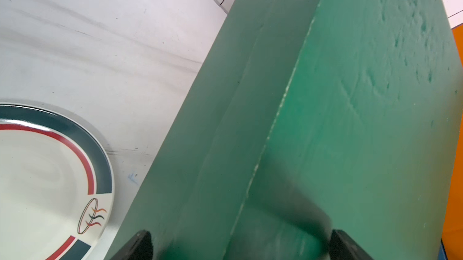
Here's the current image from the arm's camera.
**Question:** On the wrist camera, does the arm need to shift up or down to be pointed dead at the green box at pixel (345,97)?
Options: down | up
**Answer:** up

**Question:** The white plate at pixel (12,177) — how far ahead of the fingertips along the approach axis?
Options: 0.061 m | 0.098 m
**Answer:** 0.098 m

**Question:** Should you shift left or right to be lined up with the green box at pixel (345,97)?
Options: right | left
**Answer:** right

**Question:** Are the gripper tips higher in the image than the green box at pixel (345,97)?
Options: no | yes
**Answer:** no

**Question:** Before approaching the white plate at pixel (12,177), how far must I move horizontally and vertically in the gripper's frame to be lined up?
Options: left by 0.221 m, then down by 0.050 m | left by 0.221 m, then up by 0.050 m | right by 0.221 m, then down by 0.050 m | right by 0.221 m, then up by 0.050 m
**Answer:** left by 0.221 m, then down by 0.050 m

